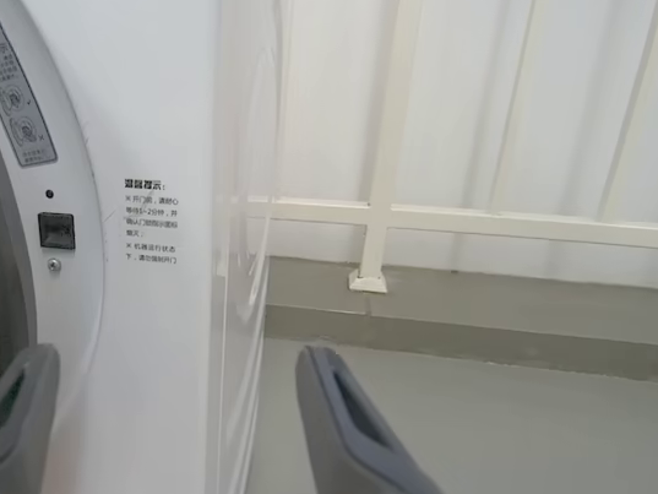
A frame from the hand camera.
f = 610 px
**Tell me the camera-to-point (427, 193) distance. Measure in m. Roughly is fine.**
It's about 1.4 m away.

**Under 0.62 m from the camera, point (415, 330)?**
Nope

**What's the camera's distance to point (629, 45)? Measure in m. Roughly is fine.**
Somewhere near 1.3 m.

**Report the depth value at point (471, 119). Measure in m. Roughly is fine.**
Close to 1.4 m.

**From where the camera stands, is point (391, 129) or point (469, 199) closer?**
It looks like point (391, 129) is nearer.

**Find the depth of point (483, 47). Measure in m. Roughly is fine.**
It's 1.3 m away.

